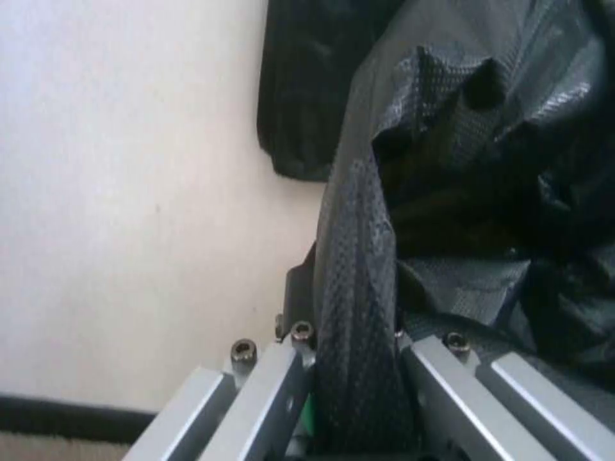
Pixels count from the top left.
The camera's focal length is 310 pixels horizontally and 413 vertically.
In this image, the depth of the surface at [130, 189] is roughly 35.4 centimeters.
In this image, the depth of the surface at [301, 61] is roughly 29.6 centimeters.
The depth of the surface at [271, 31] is 29.0 centimeters.
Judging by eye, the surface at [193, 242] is 38.5 centimeters from the camera.
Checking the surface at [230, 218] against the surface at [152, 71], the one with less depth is the surface at [152, 71].
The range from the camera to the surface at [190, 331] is 43.4 centimeters.
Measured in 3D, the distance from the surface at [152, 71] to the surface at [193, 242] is 15.1 centimeters.
